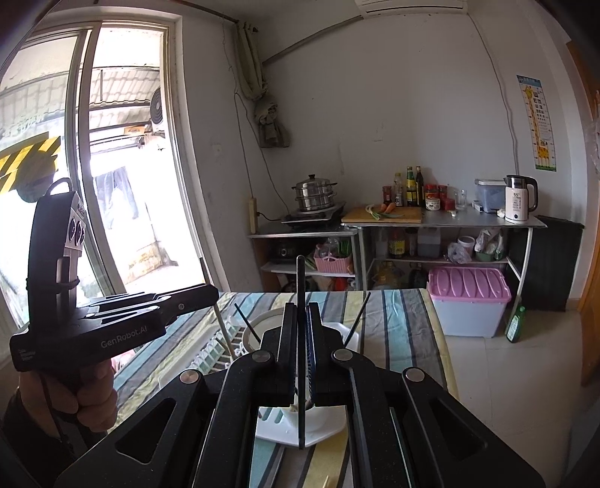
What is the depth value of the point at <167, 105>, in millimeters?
Approx. 1033 mm.
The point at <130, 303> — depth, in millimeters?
Approx. 151 mm.
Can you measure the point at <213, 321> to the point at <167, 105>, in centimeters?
Approx. 129.8 cm.
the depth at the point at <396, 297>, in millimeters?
Approx. 559 mm.
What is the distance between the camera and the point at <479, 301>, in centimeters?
Approx. 93.8 cm.
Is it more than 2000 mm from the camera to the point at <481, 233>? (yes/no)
No.
